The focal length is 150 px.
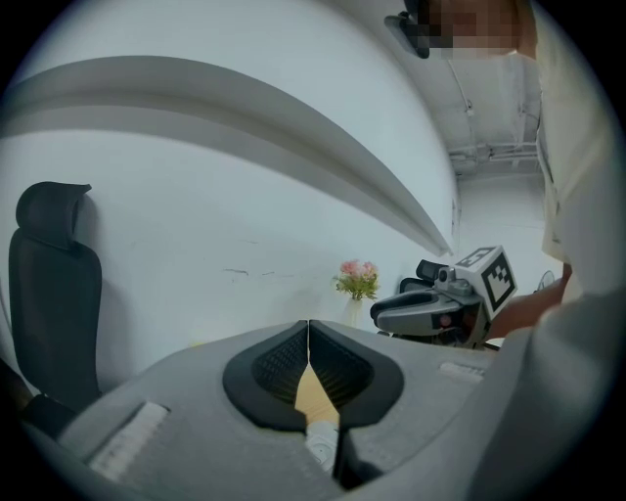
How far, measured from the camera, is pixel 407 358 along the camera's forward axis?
0.051m

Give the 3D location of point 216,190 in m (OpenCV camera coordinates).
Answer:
(-0.276, -0.169, 0.369)

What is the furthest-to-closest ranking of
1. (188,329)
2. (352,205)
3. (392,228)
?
(392,228), (352,205), (188,329)

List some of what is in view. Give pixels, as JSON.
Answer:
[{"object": "pack", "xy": [322, 443]}]

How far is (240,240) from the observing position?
42.4 cm

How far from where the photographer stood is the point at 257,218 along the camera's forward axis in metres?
0.446

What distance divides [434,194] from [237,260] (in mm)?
1487

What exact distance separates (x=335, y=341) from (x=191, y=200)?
47.4 cm

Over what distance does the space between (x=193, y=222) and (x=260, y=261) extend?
0.772ft

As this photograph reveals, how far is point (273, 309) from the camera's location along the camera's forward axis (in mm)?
506

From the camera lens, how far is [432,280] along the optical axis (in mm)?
904

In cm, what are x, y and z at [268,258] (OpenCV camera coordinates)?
(-14.5, 3.5, 48.1)

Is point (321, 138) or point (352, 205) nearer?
point (321, 138)

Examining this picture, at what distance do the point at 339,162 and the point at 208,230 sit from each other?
569 millimetres

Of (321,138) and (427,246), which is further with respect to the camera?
(427,246)

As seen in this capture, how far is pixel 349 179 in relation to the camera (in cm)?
64.1

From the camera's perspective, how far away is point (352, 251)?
2.298 ft

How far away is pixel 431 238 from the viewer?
147.1 centimetres
